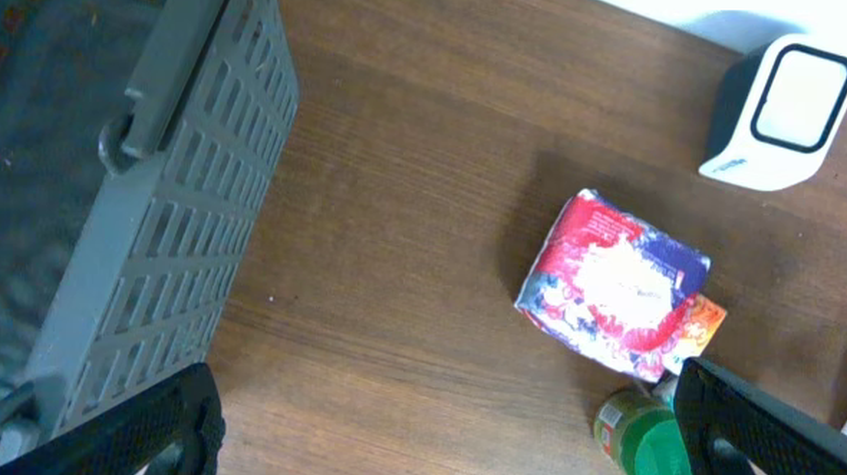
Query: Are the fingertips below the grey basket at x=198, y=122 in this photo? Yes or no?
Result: Yes
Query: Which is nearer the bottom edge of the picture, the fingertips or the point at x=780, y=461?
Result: The point at x=780, y=461
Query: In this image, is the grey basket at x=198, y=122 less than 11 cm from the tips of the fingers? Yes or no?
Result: No
